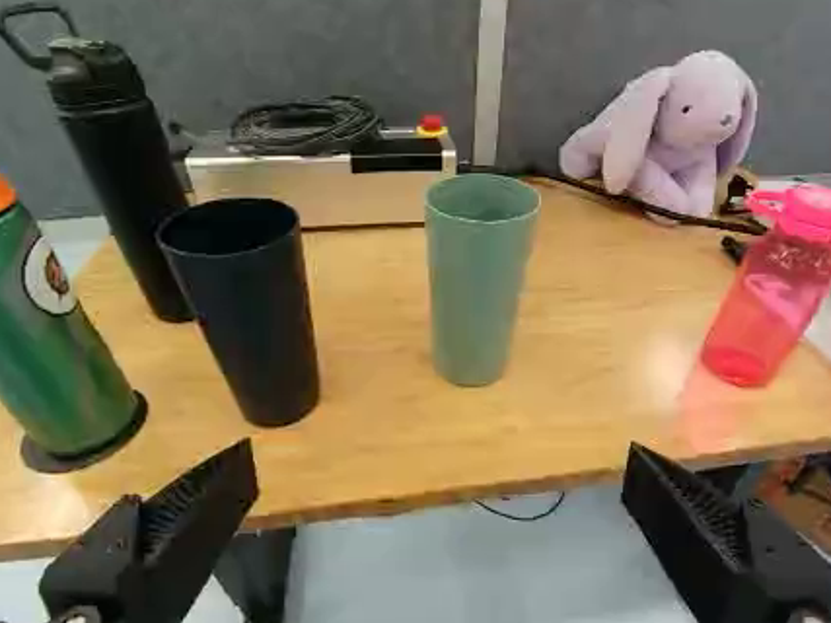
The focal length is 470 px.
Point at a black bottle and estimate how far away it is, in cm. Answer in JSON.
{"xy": [106, 113], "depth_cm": 36.3}
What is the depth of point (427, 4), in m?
0.678
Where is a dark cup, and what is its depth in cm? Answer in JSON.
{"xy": [250, 294], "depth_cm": 29.4}
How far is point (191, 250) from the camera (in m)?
0.320
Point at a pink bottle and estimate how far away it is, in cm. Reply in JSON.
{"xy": [789, 269], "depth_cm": 36.1}
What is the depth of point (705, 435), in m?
0.390
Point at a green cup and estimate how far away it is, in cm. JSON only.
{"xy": [473, 343], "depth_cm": 38.8}
